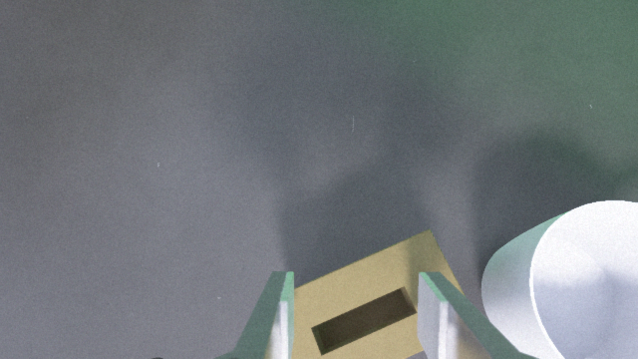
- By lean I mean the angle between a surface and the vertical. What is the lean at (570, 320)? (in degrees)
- Approx. 90°.
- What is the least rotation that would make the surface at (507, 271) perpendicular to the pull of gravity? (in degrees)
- Approx. 88°.
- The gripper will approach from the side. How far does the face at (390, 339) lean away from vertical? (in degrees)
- Approx. 90°.
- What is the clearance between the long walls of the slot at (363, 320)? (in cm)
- Approx. 1 centimetre.
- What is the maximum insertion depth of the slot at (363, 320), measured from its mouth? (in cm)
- Approx. 2 centimetres.
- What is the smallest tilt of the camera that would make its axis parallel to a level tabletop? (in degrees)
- Approx. 72°.
